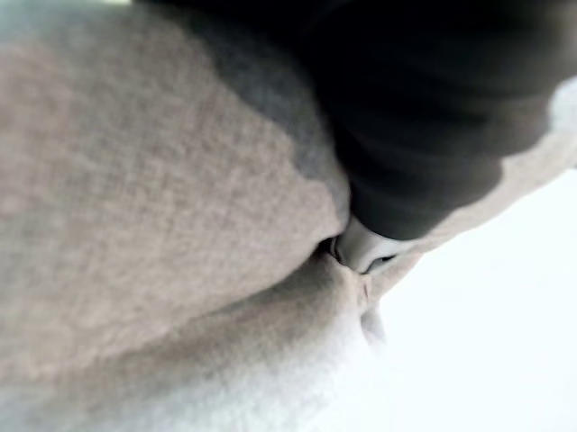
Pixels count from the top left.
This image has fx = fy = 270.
Does the grey cushion at pixel [162, 181] sit beyond the 3 centimetres mark from the camera?
1: No
2: Yes

2

For this image, determine the depth of the spot at [185, 175].
1: 5.4 centimetres
2: 3.1 centimetres

1

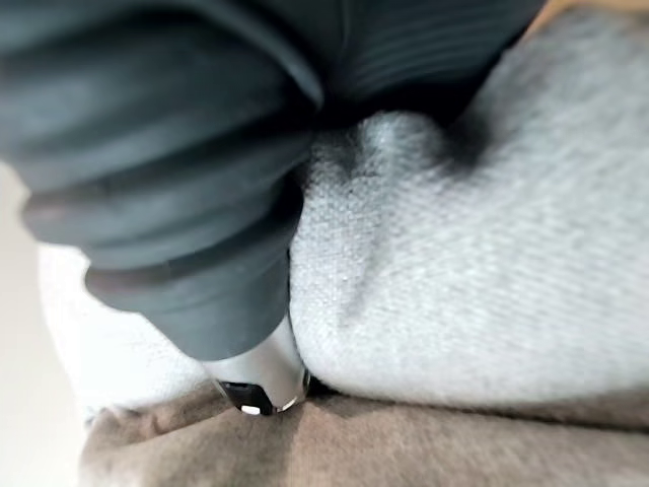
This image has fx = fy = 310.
Does the spot at [539, 471] sit beyond the 4 centimetres mark from the camera?
1: No
2: Yes

2

For this image, determine the depth of the cloth at pixel [487, 255].
1: 7.7 centimetres
2: 4.0 centimetres
3: 2.1 centimetres

1

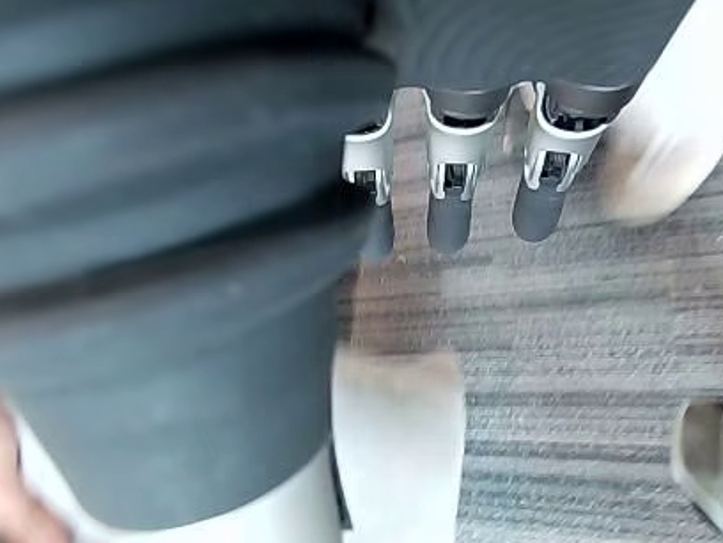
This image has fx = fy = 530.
Does the spot at [438, 299] sit beyond the 30 centimetres mark from the camera?
1: Yes
2: No

1

For this image, determine the depth of the spot at [326, 508].
1: 6.6 centimetres
2: 12.6 centimetres
3: 24.1 centimetres
4: 3.4 centimetres

1

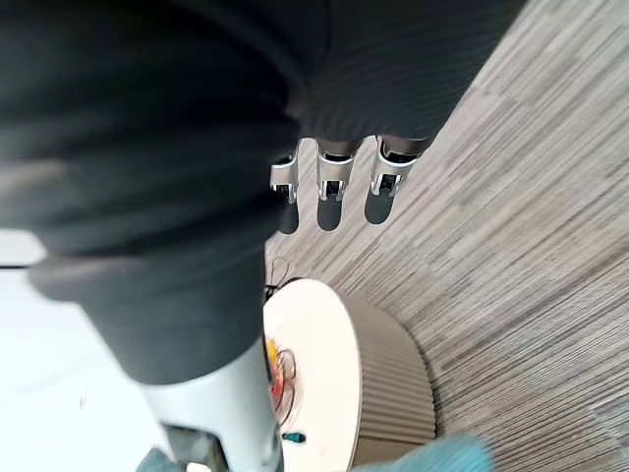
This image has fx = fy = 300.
Does the spot at [489, 396] sit beyond the 140 centimetres mark from the camera?
1: Yes
2: No

2

For this image, determine the depth of the small round bench at pixel [344, 375].
1: 267.1 centimetres
2: 57.9 centimetres
3: 26.9 centimetres
4: 124.3 centimetres

2

